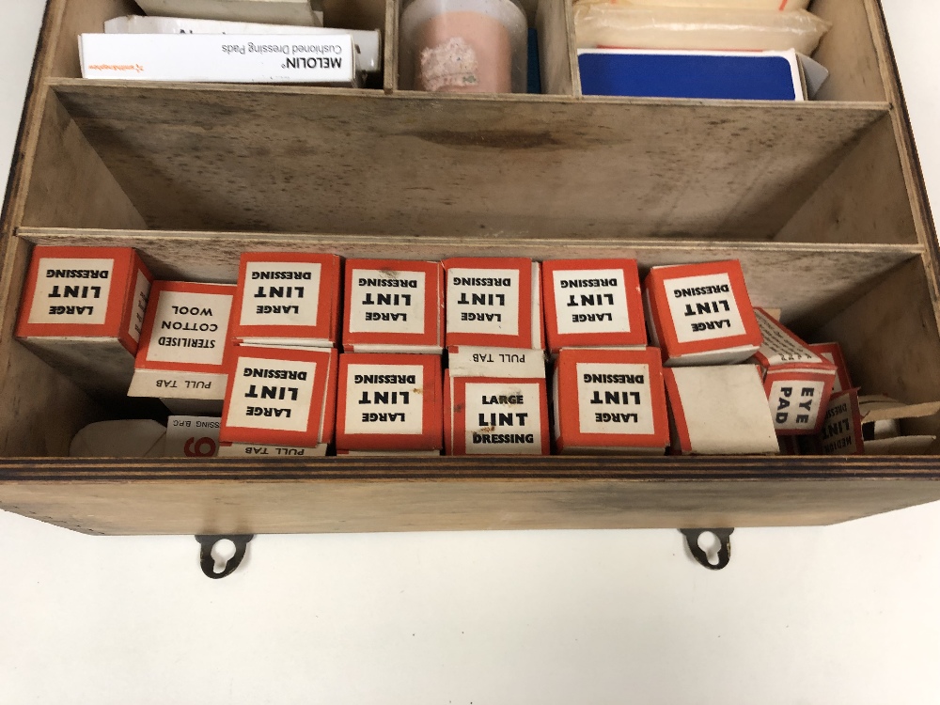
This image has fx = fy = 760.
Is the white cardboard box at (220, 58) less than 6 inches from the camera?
no
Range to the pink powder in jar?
~12.8 inches
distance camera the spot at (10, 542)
~12.8 inches
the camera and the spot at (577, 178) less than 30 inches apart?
yes
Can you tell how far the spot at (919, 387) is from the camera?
~11.7 inches
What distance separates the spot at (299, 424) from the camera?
~10.6 inches
